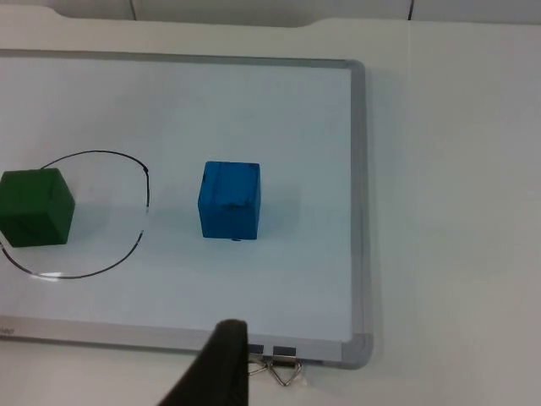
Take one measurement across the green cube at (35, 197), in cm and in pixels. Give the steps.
Physical size ≈ 6.6 cm
Endpoints: (34, 170), (39, 245)
Size in pixels = √((39 − 34)² + (245 − 170)²) = 75 px
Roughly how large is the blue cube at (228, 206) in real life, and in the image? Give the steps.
Physical size ≈ 6.6 cm
Endpoints: (227, 237), (230, 162)
Size in pixels = √((230 − 227)² + (237 − 162)²) = 75 px
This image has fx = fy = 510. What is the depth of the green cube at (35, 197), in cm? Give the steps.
Distance = focal length × physical size / size in pixels = 510 × 6.6 / 75 = 44.9 cm
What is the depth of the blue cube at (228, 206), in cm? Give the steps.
Distance = focal length × physical size / size in pixels = 510 × 6.6 / 75 = 44.9 cm
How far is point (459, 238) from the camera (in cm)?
45.9
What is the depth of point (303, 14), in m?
0.72
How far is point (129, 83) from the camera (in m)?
0.61
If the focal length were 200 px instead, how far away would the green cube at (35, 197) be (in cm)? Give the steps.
Distance = focal length × physical size / size in pixels = 200 × 6.6 / 75 = 17.6 cm
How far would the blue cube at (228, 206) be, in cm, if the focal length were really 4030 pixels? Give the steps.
Distance = focal length × physical size / size in pixels = 4030 × 6.6 / 75 = 354.6 cm
